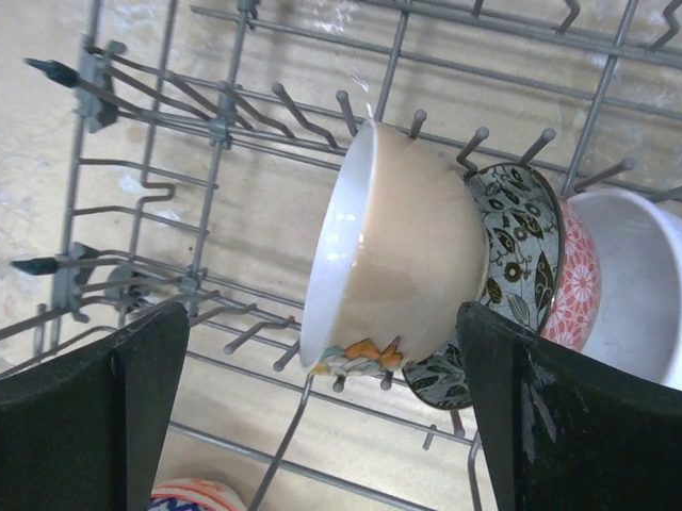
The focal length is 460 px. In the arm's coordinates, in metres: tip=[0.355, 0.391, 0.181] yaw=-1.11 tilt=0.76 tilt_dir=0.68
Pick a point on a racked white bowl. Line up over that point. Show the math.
Racked white bowl: pixel (655, 287)
Where the gripper would land: (329, 302)
Error right in the picture ≈ 0.114 m
Error up in the picture ≈ 0.005 m
Picture right, in the arm's axes = (cos(yaw), sin(yaw)) = (cos(-1.11), sin(-1.11)) = (0.445, -0.896)
Picture up, in the arm's axes = (-sin(yaw), cos(yaw)) = (0.896, 0.445)
Move = error right · picture right + error up · picture up = 0.114 · (0.445, -0.896) + 0.005 · (0.896, 0.445) = (0.055, -0.100) m
Goal = tip + move = (0.355, 0.391) + (0.055, -0.100) = (0.410, 0.291) m
Length of the move = √(0.055² + (-0.100)²) = 0.114 m
Lined up before the move (within 0.02 m)? 0.114 ≥ 0.02, so no
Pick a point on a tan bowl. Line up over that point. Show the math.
Tan bowl: pixel (400, 256)
Where the gripper would land: (329, 302)
Error right in the picture ≈ 0.024 m
Error up in the picture ≈ 0.016 m
Picture right, in the arm's axes = (cos(yaw), sin(yaw)) = (cos(-1.11), sin(-1.11)) = (0.445, -0.896)
Picture up, in the arm's axes = (-sin(yaw), cos(yaw)) = (0.896, 0.445)
Move = error right · picture right + error up · picture up = 0.024 · (0.445, -0.896) + 0.016 · (0.896, 0.445) = (0.025, -0.014) m
Goal = tip + move = (0.355, 0.391) + (0.025, -0.014) = (0.380, 0.377) m
Length of the move = √(0.025² + (-0.014)²) = 0.029 m
Lined up before the move (within 0.02 m)? 0.029 ≥ 0.02, so no
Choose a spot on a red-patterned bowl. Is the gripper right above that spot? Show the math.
Red-patterned bowl: pixel (575, 287)
Where the gripper would land: (329, 302)
Error right in the picture ≈ 0.087 m
Error up in the picture ≈ 0.004 m
Picture right, in the arm's axes = (cos(yaw), sin(yaw)) = (cos(-1.11), sin(-1.11)) = (0.445, -0.896)
Picture up, in the arm's axes = (-sin(yaw), cos(yaw)) = (0.896, 0.445)
Move = error right · picture right + error up · picture up = 0.087 · (0.445, -0.896) + 0.004 · (0.896, 0.445) = (0.042, -0.076) m
Goal = tip + move = (0.355, 0.391) + (0.042, -0.076) = (0.397, 0.315) m
Length of the move = √(0.042² + (-0.076)²) = 0.087 m
Lined up (within 0.02 m)? 0.087 ≥ 0.02, so no
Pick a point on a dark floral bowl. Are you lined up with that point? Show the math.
Dark floral bowl: pixel (517, 245)
Where the gripper would land: (329, 302)
Error right in the picture ≈ 0.066 m
Error up in the picture ≈ 0.019 m
Picture right, in the arm's axes = (cos(yaw), sin(yaw)) = (cos(-1.11), sin(-1.11)) = (0.445, -0.896)
Picture up, in the arm's axes = (-sin(yaw), cos(yaw)) = (0.896, 0.445)
Move = error right · picture right + error up · picture up = 0.066 · (0.445, -0.896) + 0.019 · (0.896, 0.445) = (0.046, -0.051) m
Goal = tip + move = (0.355, 0.391) + (0.046, -0.051) = (0.401, 0.340) m
Length of the move = √(0.046² + (-0.051)²) = 0.069 m
Lined up (within 0.02 m)? 0.069 ≥ 0.02, so no
